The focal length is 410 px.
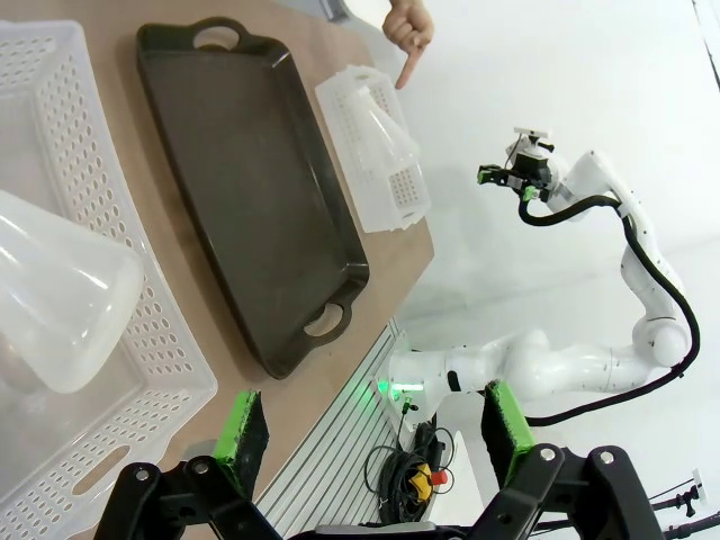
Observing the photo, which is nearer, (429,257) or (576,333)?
(429,257)

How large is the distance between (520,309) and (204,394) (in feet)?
5.569

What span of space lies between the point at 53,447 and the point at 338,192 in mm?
495

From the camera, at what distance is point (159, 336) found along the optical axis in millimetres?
262

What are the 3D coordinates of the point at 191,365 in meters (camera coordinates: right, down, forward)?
(-0.117, 0.062, 0.262)

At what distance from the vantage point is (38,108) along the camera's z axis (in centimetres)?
22.4

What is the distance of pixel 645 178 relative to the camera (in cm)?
131.1

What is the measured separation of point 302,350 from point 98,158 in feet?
0.993

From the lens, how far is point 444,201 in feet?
5.598

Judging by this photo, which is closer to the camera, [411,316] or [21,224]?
[21,224]

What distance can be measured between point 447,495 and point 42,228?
4.289ft

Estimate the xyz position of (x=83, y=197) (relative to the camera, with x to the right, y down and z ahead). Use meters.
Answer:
(-0.197, -0.056, 0.240)

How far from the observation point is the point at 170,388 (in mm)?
278

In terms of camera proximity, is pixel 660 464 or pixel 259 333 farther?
pixel 660 464

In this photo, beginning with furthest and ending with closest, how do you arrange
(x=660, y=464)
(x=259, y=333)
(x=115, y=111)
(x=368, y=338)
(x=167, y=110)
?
1. (x=660, y=464)
2. (x=368, y=338)
3. (x=259, y=333)
4. (x=167, y=110)
5. (x=115, y=111)

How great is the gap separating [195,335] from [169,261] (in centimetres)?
7.1

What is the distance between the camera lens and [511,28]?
130.6 cm

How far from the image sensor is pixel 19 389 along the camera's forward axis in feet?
0.635

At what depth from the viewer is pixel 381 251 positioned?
0.769m

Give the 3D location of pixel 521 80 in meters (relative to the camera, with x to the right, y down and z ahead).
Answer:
(0.629, -0.761, 1.377)

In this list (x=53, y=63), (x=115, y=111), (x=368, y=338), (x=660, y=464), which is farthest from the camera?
(x=660, y=464)

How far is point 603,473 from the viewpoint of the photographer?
82mm

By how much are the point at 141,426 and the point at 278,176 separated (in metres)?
0.360
